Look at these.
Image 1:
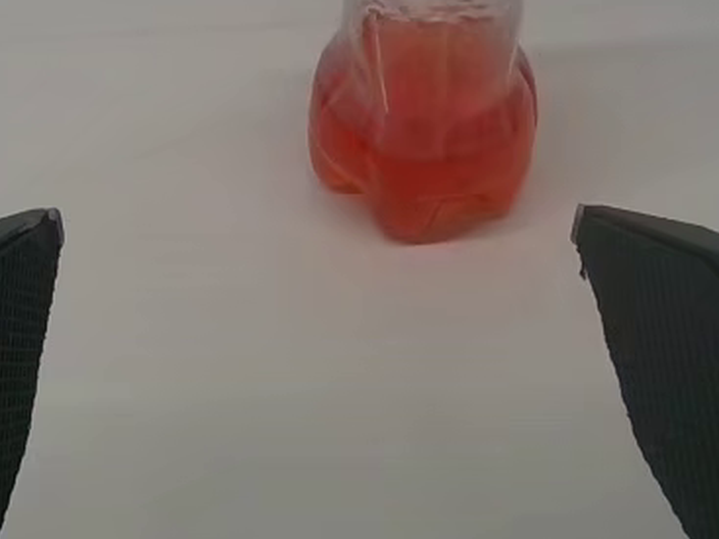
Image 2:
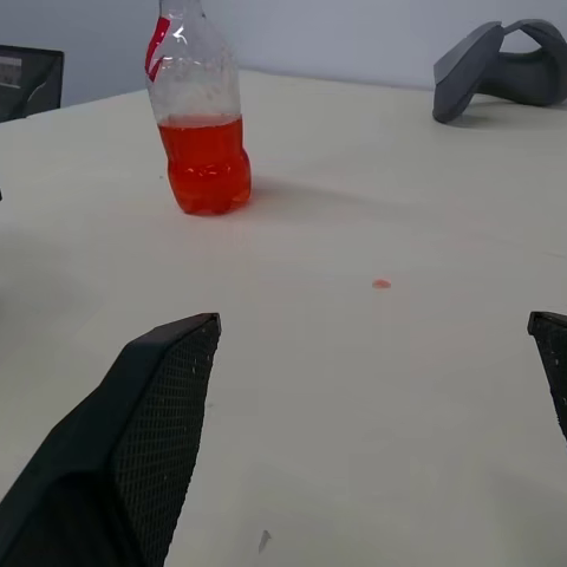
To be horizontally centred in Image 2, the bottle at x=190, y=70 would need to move right.
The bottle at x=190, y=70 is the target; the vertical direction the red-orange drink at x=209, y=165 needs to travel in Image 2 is up.
